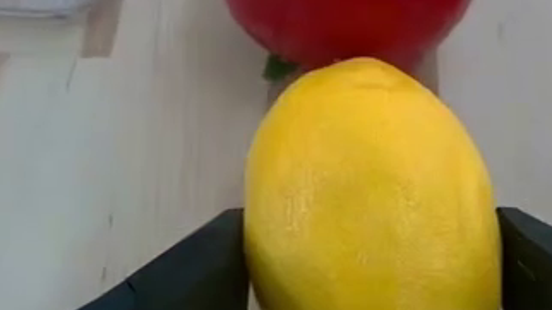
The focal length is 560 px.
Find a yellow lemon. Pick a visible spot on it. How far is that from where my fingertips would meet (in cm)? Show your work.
Where the fingertips would meet: pixel (375, 240), depth: about 10.9 cm
Yellow lemon: pixel (371, 228), depth: about 8.6 cm
Ahead = object depth - fingertip depth = 8.6 - 10.9 = -2.3 cm
Right of the fingertips: about -0.3 cm
Down from the fingertips: about -0.6 cm
Total distance = sqrt(ahead^2 + right^2 + down^2) = sqrt((-2.3)^2 + (-0.3)^2 + (-0.6)^2) = 2.4 cm
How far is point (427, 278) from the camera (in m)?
0.084
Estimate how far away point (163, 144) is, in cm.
14.9
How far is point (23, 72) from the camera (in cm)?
15.8
